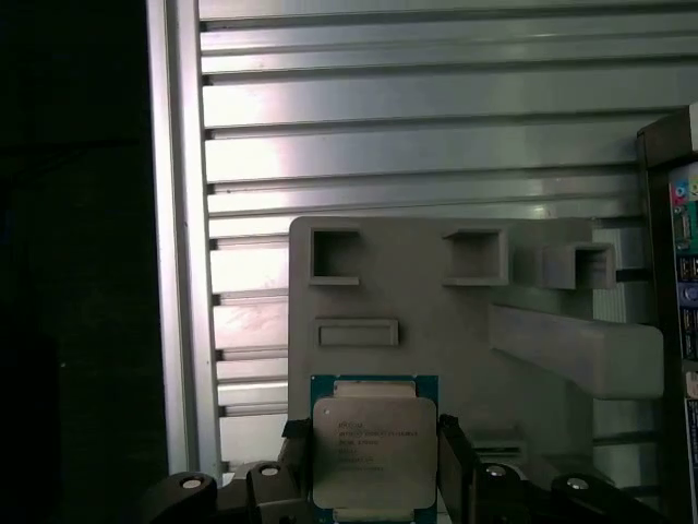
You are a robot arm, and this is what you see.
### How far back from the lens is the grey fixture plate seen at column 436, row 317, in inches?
12.0 inches

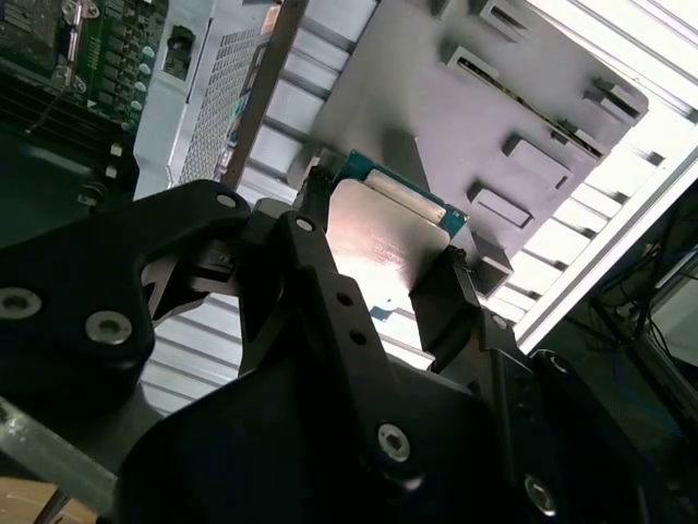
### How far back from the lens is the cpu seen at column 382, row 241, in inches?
5.6 inches

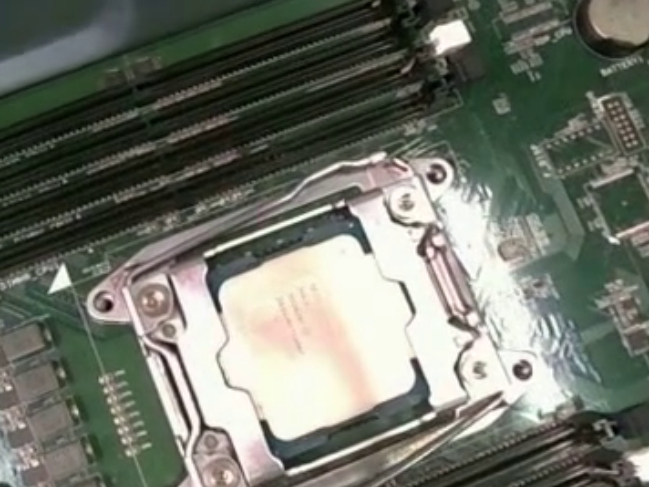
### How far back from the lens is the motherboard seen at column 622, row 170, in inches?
8.1 inches

